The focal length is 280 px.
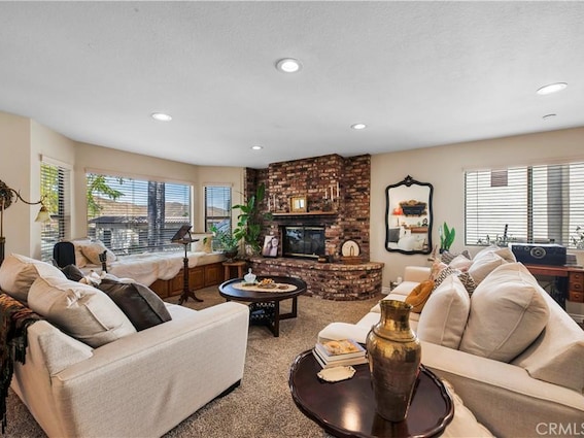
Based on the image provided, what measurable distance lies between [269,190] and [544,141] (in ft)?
13.9

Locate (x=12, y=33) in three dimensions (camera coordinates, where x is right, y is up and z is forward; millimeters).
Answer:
(-1665, 1108, 1677)

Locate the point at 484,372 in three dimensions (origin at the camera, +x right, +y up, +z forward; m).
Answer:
(0.85, -0.67, 1.20)

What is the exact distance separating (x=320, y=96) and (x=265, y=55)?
2.50ft

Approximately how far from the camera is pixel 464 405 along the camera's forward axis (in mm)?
1188

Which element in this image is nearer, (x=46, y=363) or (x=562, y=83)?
(x=46, y=363)

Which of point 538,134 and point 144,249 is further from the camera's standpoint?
point 144,249

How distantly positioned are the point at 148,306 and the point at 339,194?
11.9ft

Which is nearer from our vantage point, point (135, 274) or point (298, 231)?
point (135, 274)

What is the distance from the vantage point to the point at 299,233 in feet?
17.5

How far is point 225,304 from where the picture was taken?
6.59ft

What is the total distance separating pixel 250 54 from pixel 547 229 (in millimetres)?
4179

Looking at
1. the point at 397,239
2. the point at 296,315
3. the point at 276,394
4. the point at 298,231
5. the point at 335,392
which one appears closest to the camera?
the point at 335,392

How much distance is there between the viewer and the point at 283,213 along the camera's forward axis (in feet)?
17.2

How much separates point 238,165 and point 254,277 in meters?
2.92

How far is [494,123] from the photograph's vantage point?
318 cm

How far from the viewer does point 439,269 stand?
275 centimetres

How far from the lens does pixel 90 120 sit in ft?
10.2

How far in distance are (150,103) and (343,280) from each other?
11.2 feet

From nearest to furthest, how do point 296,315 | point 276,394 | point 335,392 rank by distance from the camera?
point 335,392 < point 276,394 < point 296,315

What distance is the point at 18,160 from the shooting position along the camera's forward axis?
2.94 metres

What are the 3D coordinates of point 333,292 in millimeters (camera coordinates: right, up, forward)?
(654, -1152, 4363)

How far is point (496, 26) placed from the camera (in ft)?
5.22
